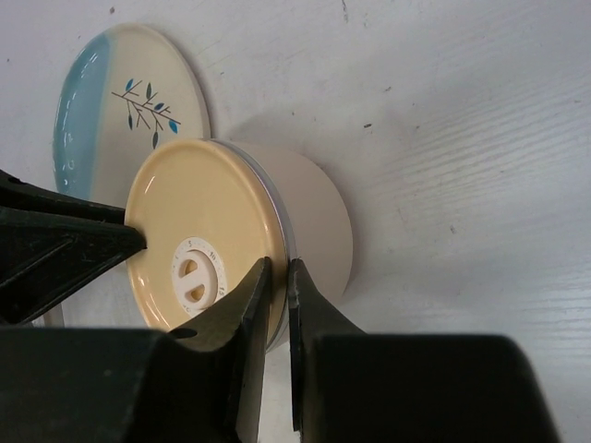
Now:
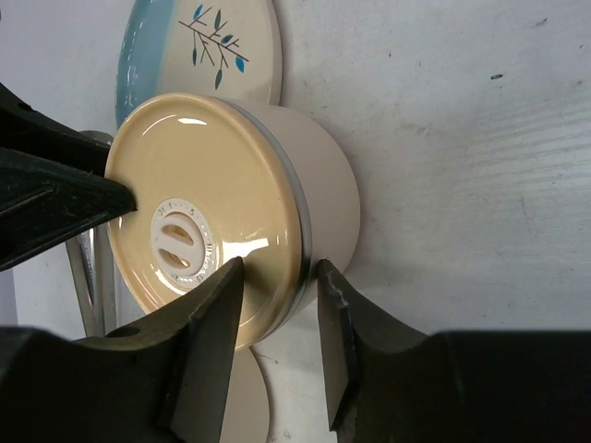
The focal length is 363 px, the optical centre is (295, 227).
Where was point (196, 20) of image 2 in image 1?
[128, 91]
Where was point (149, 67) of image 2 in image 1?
[85, 133]
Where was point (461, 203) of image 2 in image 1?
[360, 218]
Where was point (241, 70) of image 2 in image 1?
[175, 132]
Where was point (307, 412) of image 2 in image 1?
[271, 414]
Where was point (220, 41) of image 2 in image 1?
[153, 109]
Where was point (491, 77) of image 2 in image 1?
[364, 126]
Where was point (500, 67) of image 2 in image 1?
[368, 119]
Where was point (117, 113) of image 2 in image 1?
[56, 177]
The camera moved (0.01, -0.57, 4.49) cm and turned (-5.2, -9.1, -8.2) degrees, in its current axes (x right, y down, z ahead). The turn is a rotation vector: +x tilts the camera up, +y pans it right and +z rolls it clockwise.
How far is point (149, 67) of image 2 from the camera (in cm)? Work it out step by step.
Match in image 1: (85, 133)
Lens distortion: small
Corrected for the turn = (85, 133) rotated by (5.2, 9.1, 8.2) degrees = (168, 81)
Disparity in x = 168 - 149 = 19 px
Pixels from centre = 168 - 295 = -127 px
Depth = (focal length · move right - pixels from centre · move ahead) / disparity = (363 · 0.01 - (-127) · 4.49) / 19 = (3.63 - (-570.23)) / 19 = 573.86 / 19 = 30.2 cm
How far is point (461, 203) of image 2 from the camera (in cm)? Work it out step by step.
Match in image 1: (360, 218)
Lens distortion: small
Corrected for the turn = (360, 218) rotated by (5.2, 9.1, 8.2) degrees = (425, 198)
Disparity in x = 425 - 461 = -36 px
Pixels from centre = 425 - 295 = 130 px
Depth = (focal length · move right - pixels from centre · move ahead) / disparity = (363 · 0.01 - 130 · 4.49) / (-36) = (3.63 - 583.7) / (-36) = -580.07 / (-36) = 16.1 cm
